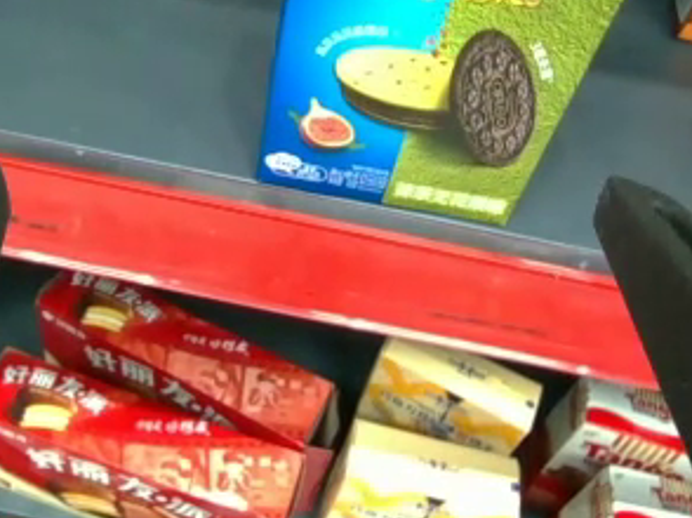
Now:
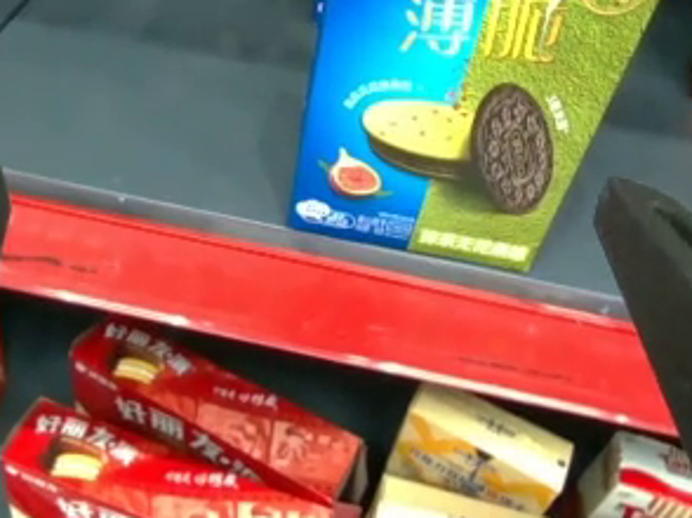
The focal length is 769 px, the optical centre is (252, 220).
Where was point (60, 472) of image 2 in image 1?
[28, 422]
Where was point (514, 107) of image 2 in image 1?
[496, 55]
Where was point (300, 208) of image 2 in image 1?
[269, 160]
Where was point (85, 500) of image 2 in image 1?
[56, 450]
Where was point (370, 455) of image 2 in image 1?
[341, 399]
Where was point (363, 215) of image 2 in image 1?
[336, 168]
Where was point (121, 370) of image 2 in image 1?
[89, 318]
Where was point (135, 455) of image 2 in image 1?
[105, 404]
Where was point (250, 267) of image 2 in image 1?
[218, 223]
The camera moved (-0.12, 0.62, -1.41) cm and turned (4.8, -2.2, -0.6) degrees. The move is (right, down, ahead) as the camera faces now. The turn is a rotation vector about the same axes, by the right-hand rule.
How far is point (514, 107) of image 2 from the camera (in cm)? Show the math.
Match in image 1: (496, 55)
Lens distortion: small
Corrected for the turn = (496, 55) rotated by (-4.8, 2.2, 0.6) degrees = (527, 122)
Disparity in y = 122 - 107 = 15 px
Pixels from centre = 122 - 220 = -98 px
Depth = (focal length × move down - pixels from centre × move ahead) / disparity = (769 × 0.62 - (-98) × (-1.41)) / 15 = (476.78 - 138.18) / 15 = 338.6 / 15 = 22.6 cm
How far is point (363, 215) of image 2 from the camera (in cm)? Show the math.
Match in image 1: (336, 168)
Lens distortion: small
Corrected for the turn = (336, 168) rotated by (-4.8, 2.2, 0.6) degrees = (366, 233)
Disparity in y = 233 - 215 = 18 px
Pixels from centre = 233 - 220 = 13 px
Depth = (focal length × move down - pixels from centre × move ahead) / disparity = (769 × 0.62 - 13 × (-1.41)) / 18 = (476.78 - (-18.33)) / 18 = 495.11 / 18 = 27.5 cm
